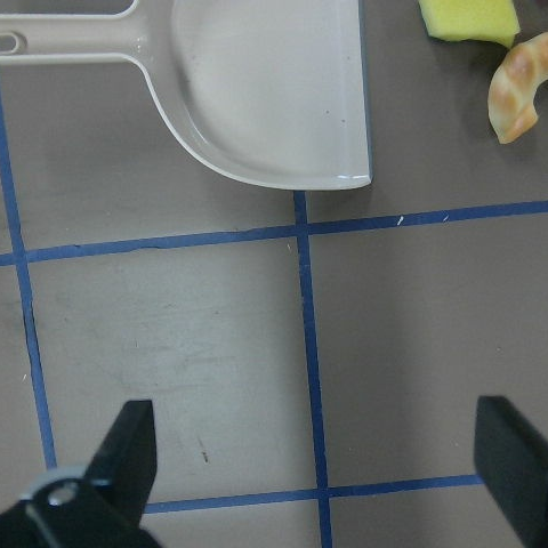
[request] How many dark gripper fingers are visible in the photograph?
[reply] Two fingers
[request] What's the z-distance of the beige dustpan at pixel (267, 91) from the camera? Measure in inches. No need to be exact.
[reply] 17 inches.
[request] From the wrist camera's point of view, how high or low is the beige dustpan at pixel (267, 91) relative to the gripper's aim? Measure in inches. No need to be exact.
[reply] Up: 5 inches.
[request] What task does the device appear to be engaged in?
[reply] The gripper, with its jaws open, appears to be getting into position to handle items on the marked surface.
[request] To get my fingers lined up with the beige dustpan at pixel (267, 91), which way and how far do I move sideways? Measure in inches. No need to be exact.
[reply] Left: 1 inch.
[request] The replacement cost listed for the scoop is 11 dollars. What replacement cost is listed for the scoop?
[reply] 11 dollars
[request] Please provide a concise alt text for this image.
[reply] A gripper is positioned above a grey surface marked with blue lines, with several items near the top edge.
